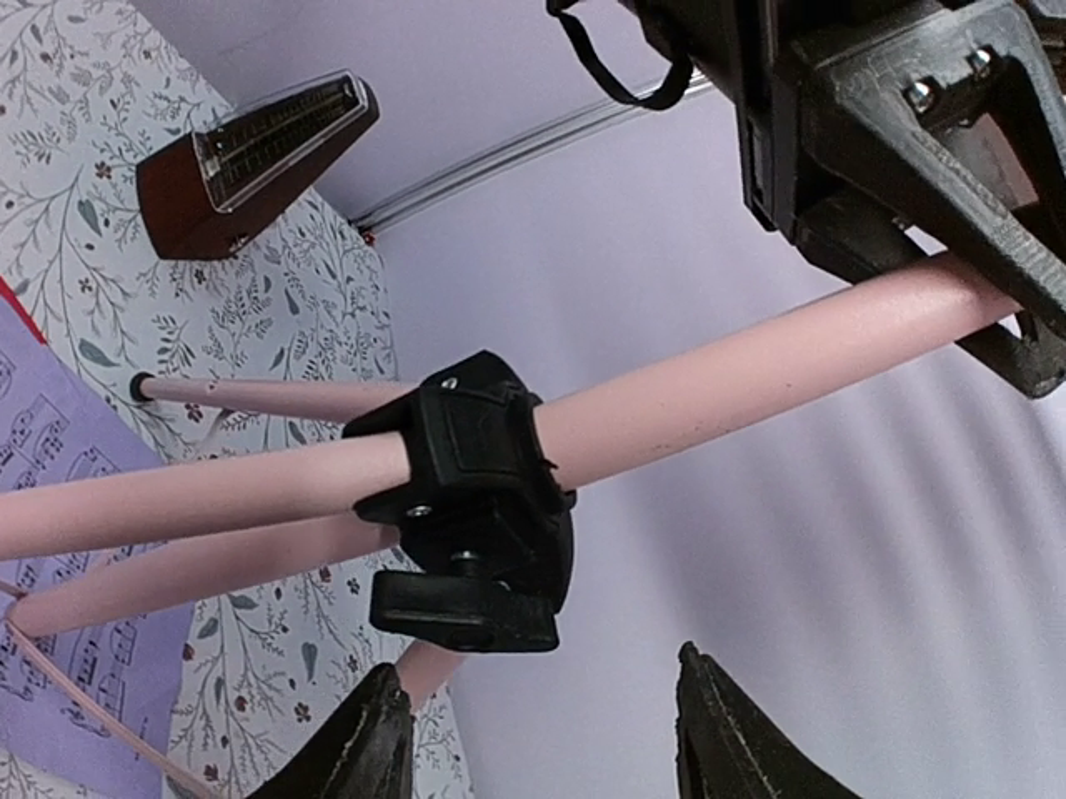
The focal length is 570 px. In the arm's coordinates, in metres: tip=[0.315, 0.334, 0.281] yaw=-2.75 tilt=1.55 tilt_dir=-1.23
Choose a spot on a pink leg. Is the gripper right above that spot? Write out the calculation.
Pink leg: at (179, 573)
Going straight down, the gripper lands at: (3, 731)
Error right in the picture ~ -0.030 m (measured in the arm's xy plane; from this camera angle, the point appears right of the landing spot)
Error up in the picture ~ 0.031 m
Picture right, in the arm's axes = (cos(yaw), sin(yaw)) = (cos(-2.75), sin(-2.75)) = (-0.924, -0.382)
Picture up, in the arm's axes = (-sin(yaw), cos(yaw)) = (0.382, -0.924)
Move = error right * picture right + error up * picture up = -0.030 * (-0.924, -0.382) + 0.031 * (0.382, -0.924) = (0.040, -0.017) m
New position = tip + move = (0.315, 0.334) + (0.040, -0.017) = (0.355, 0.317) m
Length of the move = sqrt(0.040**2 + (-0.017)**2) = 0.043 m
Lined up (within 0.02 m)? 0.043 >= 0.02, so no
